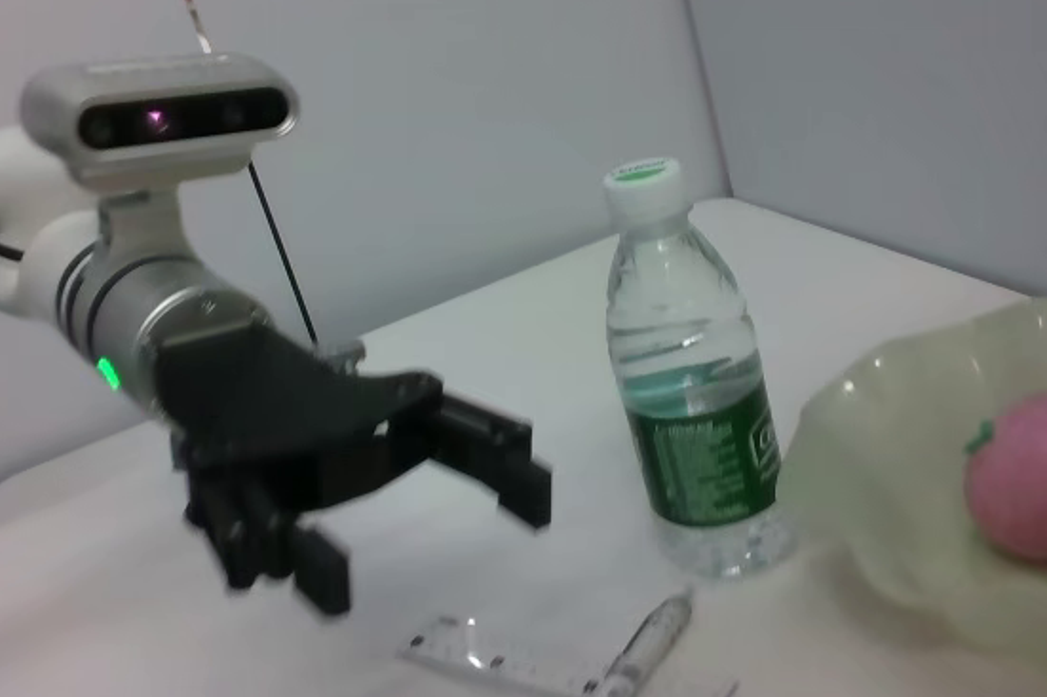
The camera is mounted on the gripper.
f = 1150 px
Sliding the fruit plate at (875, 468) over to the bottle would move it in the image in this vertical direction: up.
To place the bottle at the fruit plate at (875, 468), the robot would have to move it horizontally to the right in the image.
